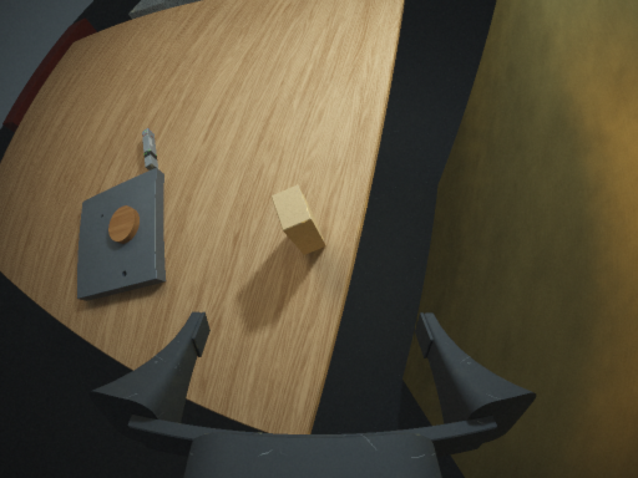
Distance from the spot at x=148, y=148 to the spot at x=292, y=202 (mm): 288 mm
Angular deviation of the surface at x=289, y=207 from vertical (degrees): 90 deg
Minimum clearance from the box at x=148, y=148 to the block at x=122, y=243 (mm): 10 mm
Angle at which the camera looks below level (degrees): 70 deg
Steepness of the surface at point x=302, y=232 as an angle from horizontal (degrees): 90 deg
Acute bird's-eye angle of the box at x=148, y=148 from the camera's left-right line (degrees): 67 deg
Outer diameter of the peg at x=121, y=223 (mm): 51 mm
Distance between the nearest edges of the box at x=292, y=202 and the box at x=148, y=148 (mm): 235 mm
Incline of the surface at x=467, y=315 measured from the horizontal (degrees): 90 deg
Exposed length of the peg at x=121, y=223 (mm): 11 mm
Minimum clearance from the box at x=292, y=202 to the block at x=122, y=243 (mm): 175 mm
